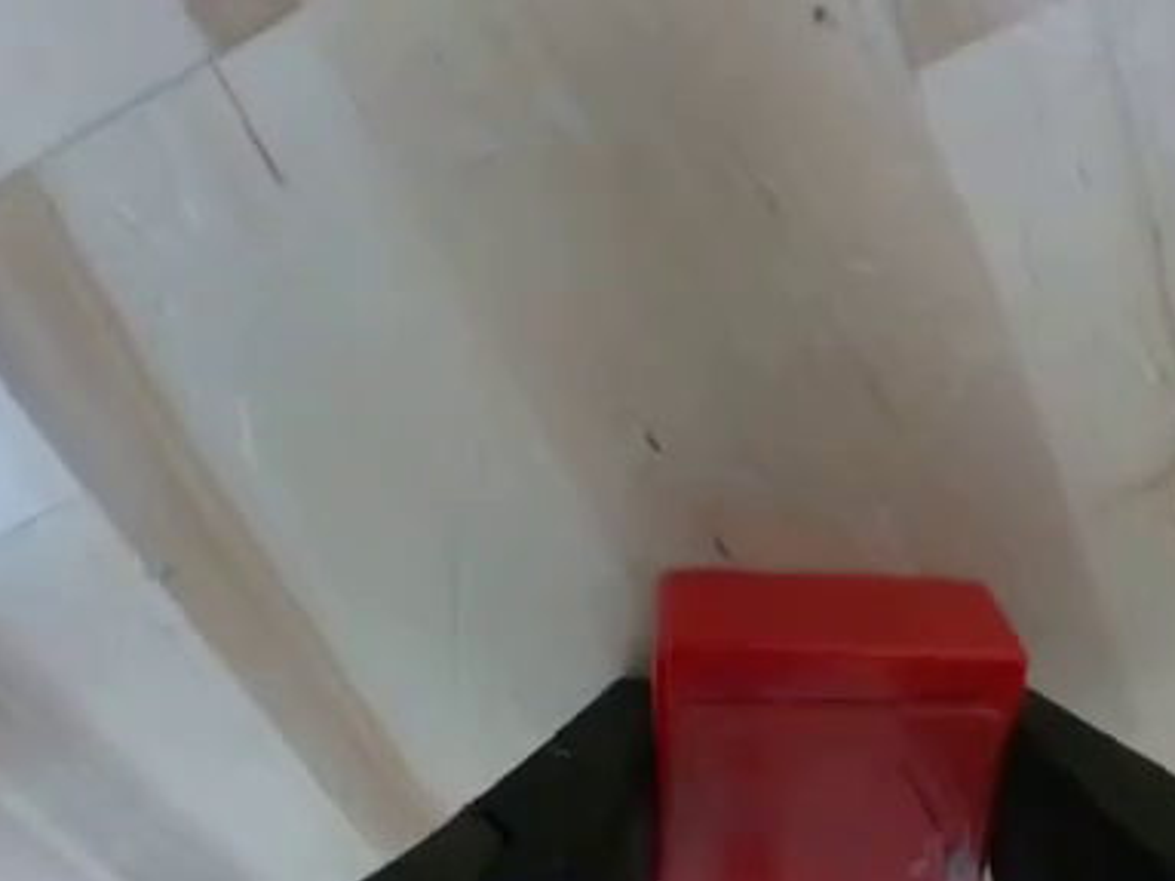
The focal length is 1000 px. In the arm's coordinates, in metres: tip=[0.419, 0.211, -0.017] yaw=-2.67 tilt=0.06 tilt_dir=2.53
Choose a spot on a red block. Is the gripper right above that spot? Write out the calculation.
Red block: at (832, 808)
Spot straight below the gripper: (823, 727)
Error right in the image ≈ -0.002 m
Error up in the image ≈ 0.007 m, after correcting for the viewing angle (in raw pixels, the point is below the landing spot)
Image right, in the arm's axes = (cos(yaw), sin(yaw)) = (cos(-2.67), sin(-2.67)) = (-0.891, -0.454)
Image up, in the arm's axes = (-sin(yaw), cos(yaw)) = (0.454, -0.891)
Move = error right × image right + error up × image up = -0.002 × (-0.891, -0.454) + 0.007 × (0.454, -0.891) = (0.005, -0.005) m
Goal = tip + move = (0.419, 0.211) + (0.005, -0.005) = (0.424, 0.206) m
Distance to move = √(0.005² + (-0.005)²) = 0.007 m
Lined up (within 0.02 m)? 0.007 < 0.02, so yes
